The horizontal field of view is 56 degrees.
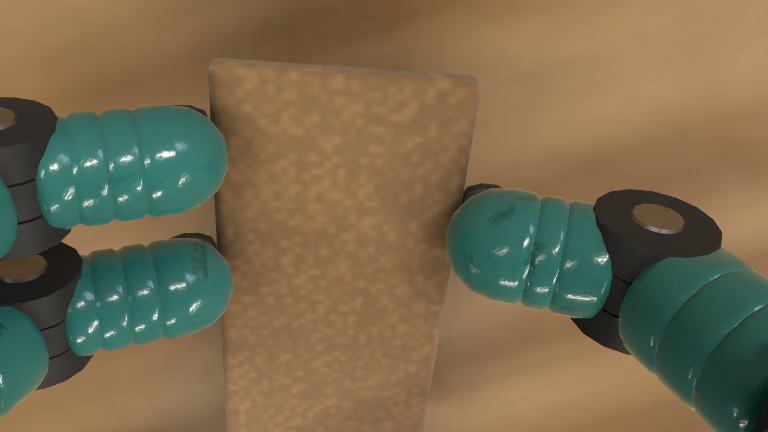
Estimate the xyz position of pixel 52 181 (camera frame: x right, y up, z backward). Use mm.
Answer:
(-41, 4, -91)

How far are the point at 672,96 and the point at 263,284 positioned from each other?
93 mm

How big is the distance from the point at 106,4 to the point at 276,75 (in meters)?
0.052

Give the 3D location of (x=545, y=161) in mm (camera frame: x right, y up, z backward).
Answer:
(35, 12, -160)

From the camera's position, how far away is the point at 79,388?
0.191m

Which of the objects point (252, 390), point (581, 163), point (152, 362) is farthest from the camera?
point (152, 362)

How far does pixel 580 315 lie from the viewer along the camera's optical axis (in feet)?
0.356

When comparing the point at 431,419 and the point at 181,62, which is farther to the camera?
the point at 431,419

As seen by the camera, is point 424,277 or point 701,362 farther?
point 424,277

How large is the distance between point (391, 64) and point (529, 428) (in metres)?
0.117

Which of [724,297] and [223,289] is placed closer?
[724,297]

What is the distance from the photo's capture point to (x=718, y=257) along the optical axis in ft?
0.323

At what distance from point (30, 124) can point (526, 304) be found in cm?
7.3

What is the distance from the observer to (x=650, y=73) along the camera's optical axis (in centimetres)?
14.9

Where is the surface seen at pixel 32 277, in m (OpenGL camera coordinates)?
(-0.049, -0.009, -0.102)

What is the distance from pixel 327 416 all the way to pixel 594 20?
0.308 ft

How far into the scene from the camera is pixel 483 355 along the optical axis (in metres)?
0.191

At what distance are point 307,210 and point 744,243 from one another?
0.375ft

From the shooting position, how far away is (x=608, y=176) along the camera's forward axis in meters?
0.163

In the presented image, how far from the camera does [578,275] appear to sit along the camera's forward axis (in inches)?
4.09

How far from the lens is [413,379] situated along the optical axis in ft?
0.458

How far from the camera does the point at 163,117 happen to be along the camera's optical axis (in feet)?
0.322

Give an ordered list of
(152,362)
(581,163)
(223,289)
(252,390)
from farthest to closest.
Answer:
(152,362) > (581,163) > (252,390) > (223,289)
